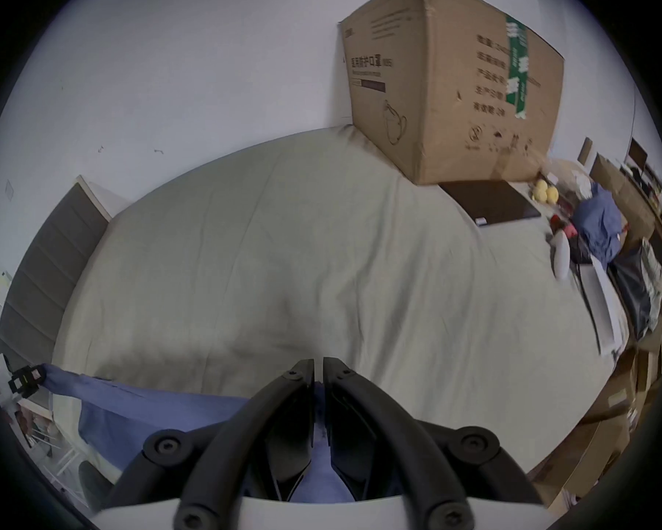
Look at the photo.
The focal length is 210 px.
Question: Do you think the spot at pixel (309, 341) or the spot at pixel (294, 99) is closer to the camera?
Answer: the spot at pixel (309, 341)

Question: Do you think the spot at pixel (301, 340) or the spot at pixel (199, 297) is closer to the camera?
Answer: the spot at pixel (301, 340)

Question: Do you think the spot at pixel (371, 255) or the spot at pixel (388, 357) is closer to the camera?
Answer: the spot at pixel (388, 357)

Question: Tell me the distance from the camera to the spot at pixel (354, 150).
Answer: 0.605 m

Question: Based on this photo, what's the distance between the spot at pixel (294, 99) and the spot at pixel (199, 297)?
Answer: 0.849 m

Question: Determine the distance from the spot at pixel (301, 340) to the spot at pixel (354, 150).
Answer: 0.592 m

